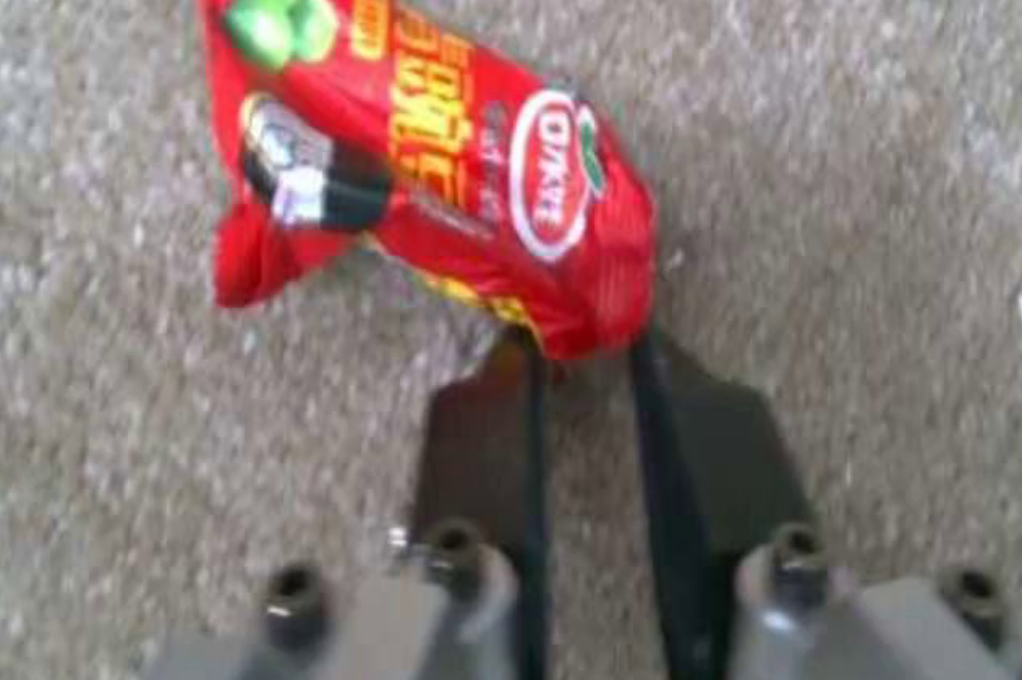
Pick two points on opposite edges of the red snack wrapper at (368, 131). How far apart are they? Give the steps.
Real span ~ 5.6 cm
Edge pixels: (213, 107), (635, 173)
Span in the image = sqrt((635 - 213)**2 + (173 - 107)**2) = 427 px
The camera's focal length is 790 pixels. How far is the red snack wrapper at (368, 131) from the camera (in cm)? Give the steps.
Depth = focal length * real span / span in the image = 790 * 5.6 / 427 = 10.4 cm
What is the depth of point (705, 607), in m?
0.085
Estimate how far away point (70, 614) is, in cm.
11.9
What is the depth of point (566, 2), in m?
0.123
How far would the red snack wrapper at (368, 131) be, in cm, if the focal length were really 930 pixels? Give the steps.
Depth = focal length * real span / span in the image = 930 * 5.6 / 427 = 12.2 cm
